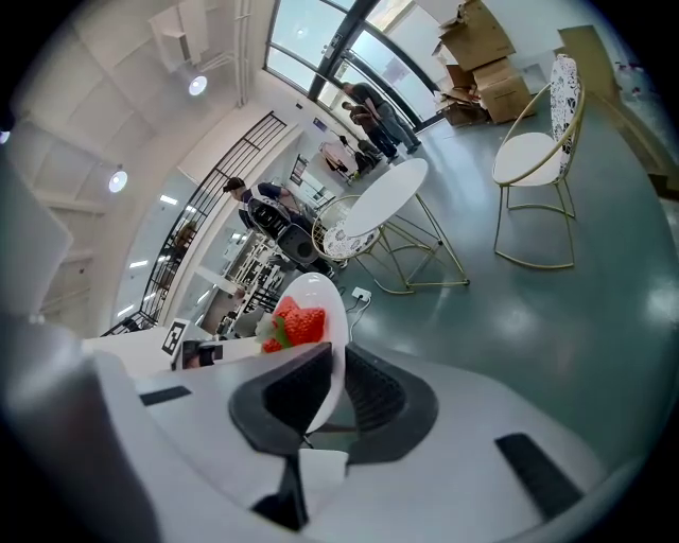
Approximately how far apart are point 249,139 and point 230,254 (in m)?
3.547

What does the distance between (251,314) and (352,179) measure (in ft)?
15.029

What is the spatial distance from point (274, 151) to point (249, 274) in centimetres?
383.2

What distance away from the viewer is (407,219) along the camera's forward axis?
1549 mm

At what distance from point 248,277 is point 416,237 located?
4742 mm

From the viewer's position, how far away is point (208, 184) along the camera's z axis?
3564 millimetres

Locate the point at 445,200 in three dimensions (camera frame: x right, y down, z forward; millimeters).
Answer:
(972, -611, 1255)

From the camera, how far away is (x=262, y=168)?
13.137ft

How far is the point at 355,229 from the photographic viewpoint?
699mm

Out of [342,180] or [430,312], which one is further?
[342,180]

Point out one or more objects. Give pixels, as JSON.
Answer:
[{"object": "plate", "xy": [336, 318]}, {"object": "strawberries", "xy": [294, 322]}]

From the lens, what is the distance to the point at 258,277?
4609 mm

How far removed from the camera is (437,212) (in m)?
1.264

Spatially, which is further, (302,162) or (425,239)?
(302,162)

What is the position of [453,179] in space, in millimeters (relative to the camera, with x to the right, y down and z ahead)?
(1152, -884, 1294)

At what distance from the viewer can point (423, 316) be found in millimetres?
888

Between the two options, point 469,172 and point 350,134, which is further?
point 350,134

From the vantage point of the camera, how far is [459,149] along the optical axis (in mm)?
1429
